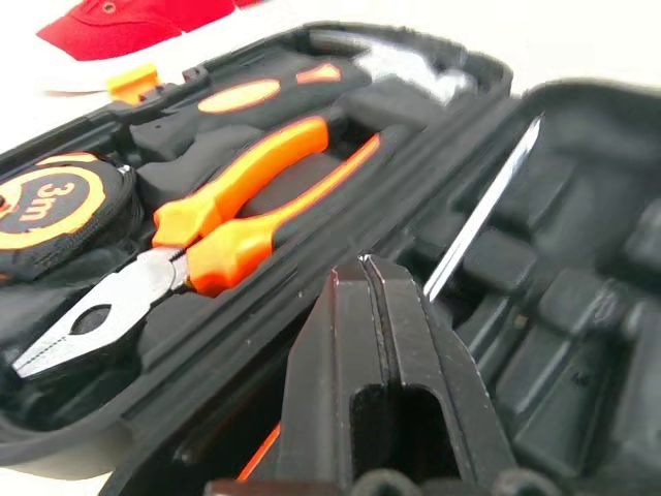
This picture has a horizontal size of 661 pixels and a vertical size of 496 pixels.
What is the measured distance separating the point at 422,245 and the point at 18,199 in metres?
0.14

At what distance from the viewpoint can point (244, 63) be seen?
0.22 meters

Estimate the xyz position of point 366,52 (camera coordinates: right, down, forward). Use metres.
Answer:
(0.020, -0.107, 0.219)

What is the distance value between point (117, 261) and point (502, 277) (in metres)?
0.12

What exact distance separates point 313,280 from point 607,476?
7.8 centimetres

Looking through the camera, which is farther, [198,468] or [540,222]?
[540,222]

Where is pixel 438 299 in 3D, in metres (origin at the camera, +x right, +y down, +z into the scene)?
(0.032, 0.015, 0.120)

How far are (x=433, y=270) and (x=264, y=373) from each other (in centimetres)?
5.8

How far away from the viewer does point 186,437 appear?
8.8 centimetres

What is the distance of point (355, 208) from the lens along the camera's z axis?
0.424 ft

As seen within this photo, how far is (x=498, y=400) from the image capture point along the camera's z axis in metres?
0.09

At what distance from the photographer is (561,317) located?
104 millimetres

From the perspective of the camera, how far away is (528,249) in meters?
0.12

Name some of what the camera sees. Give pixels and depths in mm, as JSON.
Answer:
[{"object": "thin screwdriver shaft", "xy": [480, 210], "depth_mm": 136}]

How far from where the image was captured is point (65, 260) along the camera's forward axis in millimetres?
128

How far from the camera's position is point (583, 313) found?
10.4 cm

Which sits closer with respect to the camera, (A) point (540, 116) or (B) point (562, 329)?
(B) point (562, 329)

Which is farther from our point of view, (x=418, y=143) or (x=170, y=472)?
(x=418, y=143)
